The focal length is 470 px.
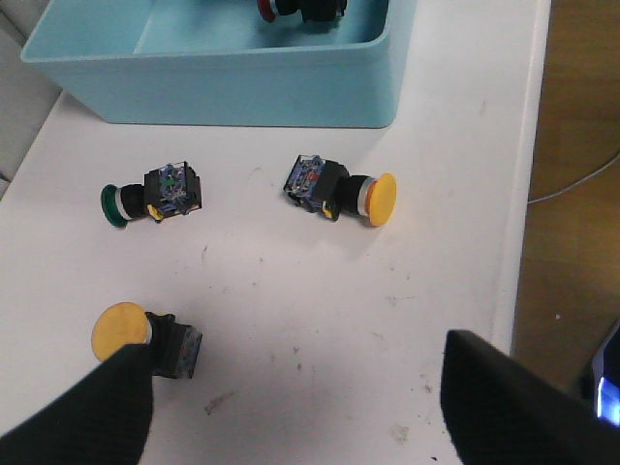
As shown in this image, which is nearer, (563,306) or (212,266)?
(212,266)

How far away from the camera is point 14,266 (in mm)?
441

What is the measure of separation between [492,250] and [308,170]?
0.14m

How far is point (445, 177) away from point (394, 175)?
3.8 cm

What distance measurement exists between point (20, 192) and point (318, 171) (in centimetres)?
31.9

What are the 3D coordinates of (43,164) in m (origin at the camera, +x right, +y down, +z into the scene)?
(-0.270, -0.047, 0.483)

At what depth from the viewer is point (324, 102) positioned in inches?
14.31

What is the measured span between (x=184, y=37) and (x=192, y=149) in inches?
5.44

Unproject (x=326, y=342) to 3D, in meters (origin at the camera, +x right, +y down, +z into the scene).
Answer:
(0.012, 0.092, 0.334)

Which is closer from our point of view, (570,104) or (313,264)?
(313,264)

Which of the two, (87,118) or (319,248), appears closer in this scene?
(319,248)

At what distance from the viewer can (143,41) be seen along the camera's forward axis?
512mm

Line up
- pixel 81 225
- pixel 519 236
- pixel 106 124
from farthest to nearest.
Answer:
pixel 106 124
pixel 81 225
pixel 519 236

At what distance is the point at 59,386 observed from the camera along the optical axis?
37.9cm

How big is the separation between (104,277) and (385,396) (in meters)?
0.25

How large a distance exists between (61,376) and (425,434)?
28.3 centimetres

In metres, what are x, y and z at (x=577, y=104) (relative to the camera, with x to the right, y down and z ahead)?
(0.728, -0.292, 1.304)

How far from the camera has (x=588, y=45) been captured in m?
1.36

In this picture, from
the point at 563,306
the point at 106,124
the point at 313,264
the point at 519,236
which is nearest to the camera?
the point at 519,236

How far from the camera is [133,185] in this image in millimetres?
406

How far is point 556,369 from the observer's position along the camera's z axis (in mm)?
1067

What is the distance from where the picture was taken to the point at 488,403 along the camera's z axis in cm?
8.5

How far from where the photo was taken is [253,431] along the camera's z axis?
1.064 feet
